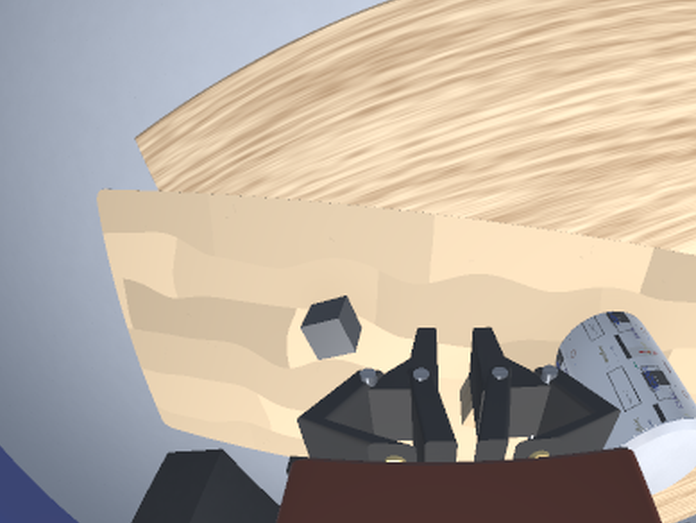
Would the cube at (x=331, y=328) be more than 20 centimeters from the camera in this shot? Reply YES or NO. YES
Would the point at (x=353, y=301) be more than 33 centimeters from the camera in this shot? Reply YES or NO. NO
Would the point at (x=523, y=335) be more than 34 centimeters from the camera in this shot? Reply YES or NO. NO
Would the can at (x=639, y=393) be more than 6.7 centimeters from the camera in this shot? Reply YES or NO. YES
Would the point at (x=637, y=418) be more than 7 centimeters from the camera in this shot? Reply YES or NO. YES
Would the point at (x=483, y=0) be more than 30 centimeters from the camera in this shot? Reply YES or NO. NO
